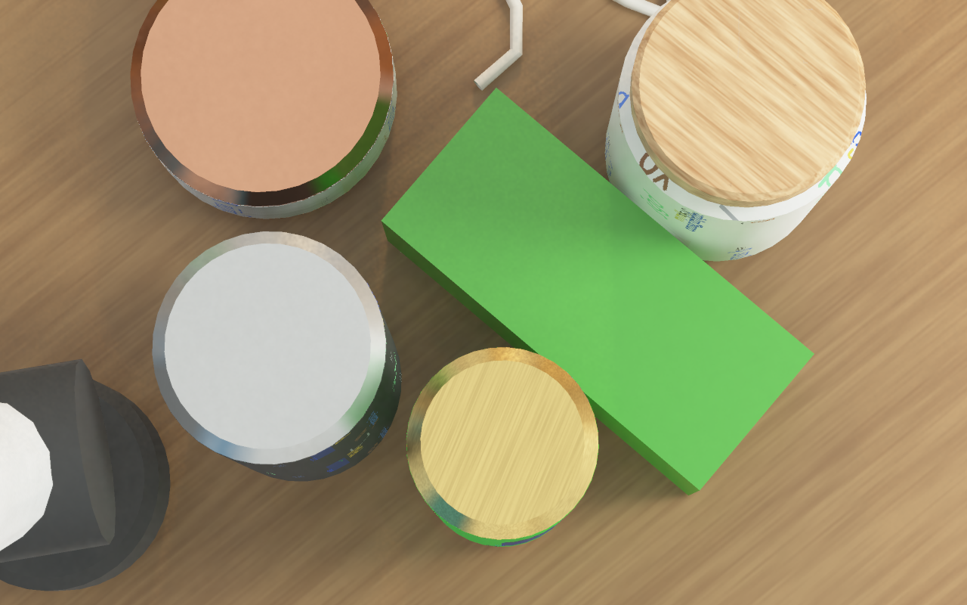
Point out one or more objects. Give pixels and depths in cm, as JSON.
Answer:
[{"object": "can", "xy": [264, 99], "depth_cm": 77.3}]

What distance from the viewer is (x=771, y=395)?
75.2 centimetres

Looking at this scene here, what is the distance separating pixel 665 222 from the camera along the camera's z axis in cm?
75.2

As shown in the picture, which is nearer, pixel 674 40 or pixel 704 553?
pixel 674 40

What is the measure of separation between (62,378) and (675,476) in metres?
0.206

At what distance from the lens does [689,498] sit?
2.601ft

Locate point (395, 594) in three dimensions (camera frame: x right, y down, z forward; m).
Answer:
(-0.029, 0.096, 0.790)

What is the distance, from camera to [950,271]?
2.629ft

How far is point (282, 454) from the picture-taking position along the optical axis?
675 millimetres

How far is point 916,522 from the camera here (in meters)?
0.792

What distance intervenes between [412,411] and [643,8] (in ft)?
0.671

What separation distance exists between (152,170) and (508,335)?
0.440 feet

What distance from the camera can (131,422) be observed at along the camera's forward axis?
2.503 feet

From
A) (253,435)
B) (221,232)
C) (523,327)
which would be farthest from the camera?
(221,232)

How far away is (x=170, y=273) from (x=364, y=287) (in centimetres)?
14.0

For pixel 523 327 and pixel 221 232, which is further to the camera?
pixel 221 232

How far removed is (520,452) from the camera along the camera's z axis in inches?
26.02

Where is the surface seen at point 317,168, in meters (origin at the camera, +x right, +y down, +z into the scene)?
(-0.053, -0.043, 0.771)
